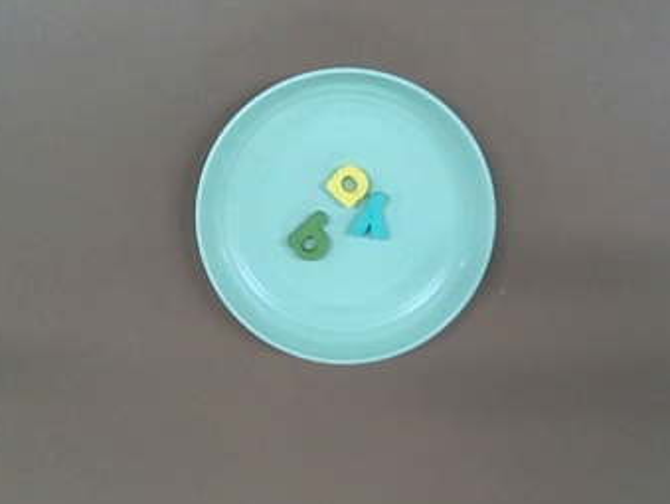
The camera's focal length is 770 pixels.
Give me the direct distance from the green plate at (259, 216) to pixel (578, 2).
25.3 cm.
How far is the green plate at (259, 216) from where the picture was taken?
52.8 cm.
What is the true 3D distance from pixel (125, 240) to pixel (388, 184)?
18.6 cm.
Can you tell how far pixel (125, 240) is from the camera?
53.8 cm.
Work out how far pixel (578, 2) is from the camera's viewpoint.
50.2 cm.
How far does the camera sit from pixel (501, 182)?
52.8 cm.
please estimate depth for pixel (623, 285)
54.4 cm.
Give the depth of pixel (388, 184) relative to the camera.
52.4 cm.
